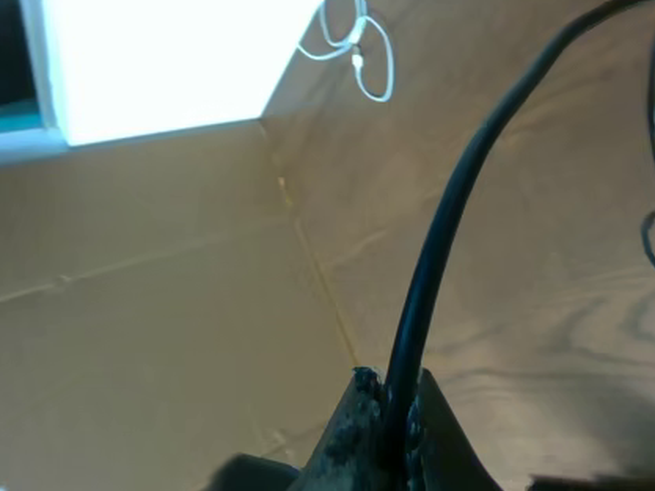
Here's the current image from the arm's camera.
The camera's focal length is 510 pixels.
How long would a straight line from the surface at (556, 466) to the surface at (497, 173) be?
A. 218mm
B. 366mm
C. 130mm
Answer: B
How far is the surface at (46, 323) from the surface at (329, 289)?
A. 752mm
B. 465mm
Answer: B
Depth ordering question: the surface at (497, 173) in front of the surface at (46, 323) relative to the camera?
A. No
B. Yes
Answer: B
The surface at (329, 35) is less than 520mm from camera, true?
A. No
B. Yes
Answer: A
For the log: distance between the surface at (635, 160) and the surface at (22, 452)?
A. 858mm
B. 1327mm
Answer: A
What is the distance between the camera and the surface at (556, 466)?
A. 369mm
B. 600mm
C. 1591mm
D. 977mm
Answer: B
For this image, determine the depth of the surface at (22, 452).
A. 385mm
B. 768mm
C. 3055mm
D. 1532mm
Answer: B
